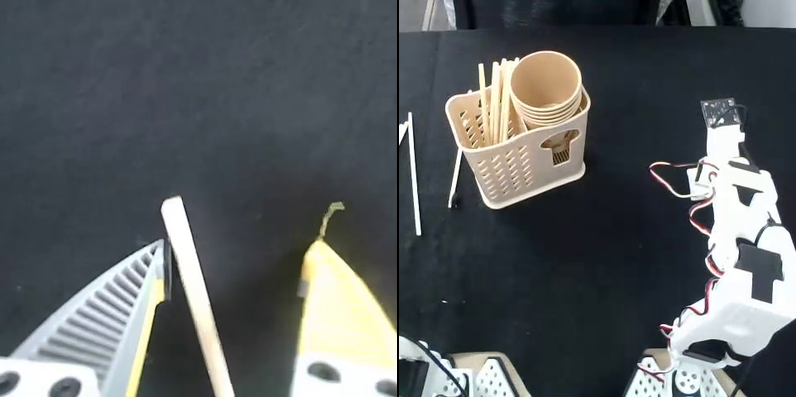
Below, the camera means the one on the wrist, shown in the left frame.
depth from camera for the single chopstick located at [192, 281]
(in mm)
135 mm

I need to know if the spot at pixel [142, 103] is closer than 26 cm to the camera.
yep

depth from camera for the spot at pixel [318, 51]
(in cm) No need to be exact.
12 cm

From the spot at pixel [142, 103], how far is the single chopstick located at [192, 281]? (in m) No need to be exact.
0.06 m

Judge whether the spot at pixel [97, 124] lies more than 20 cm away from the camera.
nope

